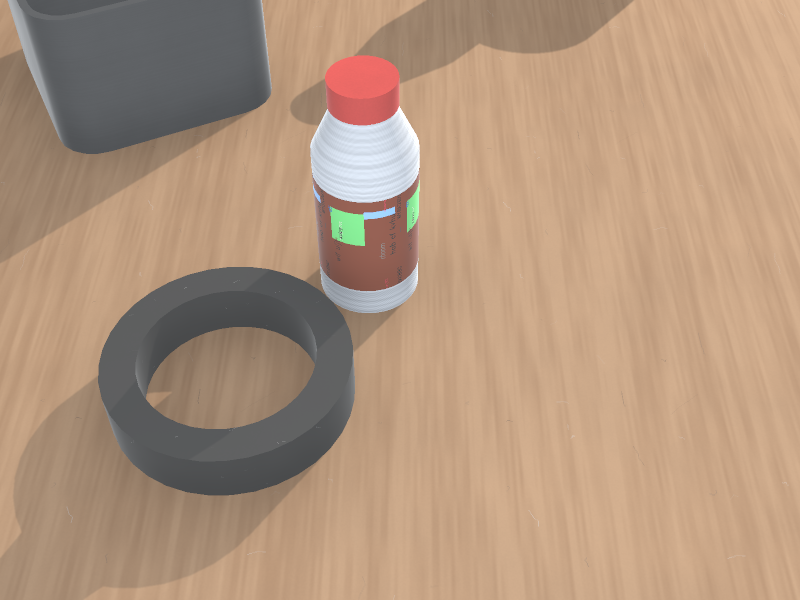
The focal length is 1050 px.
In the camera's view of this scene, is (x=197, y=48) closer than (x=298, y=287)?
No

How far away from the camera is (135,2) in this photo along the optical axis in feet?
1.713

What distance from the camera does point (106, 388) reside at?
430 millimetres

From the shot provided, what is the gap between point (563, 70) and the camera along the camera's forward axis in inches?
24.56

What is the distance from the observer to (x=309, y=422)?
41.8 cm

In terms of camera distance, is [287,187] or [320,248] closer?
[320,248]

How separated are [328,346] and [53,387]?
0.409 feet

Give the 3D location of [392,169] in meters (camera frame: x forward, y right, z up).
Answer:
(0.433, -0.003, 0.054)

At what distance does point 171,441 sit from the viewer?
1.350 feet

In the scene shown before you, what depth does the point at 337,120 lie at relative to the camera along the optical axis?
1.399 ft

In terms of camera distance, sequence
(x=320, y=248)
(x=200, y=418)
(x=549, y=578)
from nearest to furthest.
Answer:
1. (x=549, y=578)
2. (x=200, y=418)
3. (x=320, y=248)

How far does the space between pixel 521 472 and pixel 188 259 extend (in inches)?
7.81

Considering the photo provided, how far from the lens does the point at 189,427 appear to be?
0.416m

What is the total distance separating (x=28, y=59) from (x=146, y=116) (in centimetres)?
9.3

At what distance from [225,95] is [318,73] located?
0.066m

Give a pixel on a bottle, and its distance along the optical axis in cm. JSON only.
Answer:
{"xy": [366, 188], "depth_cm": 43.5}

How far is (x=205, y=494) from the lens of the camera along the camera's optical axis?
1.386 ft

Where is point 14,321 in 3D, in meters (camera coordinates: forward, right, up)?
(0.488, -0.180, -0.010)
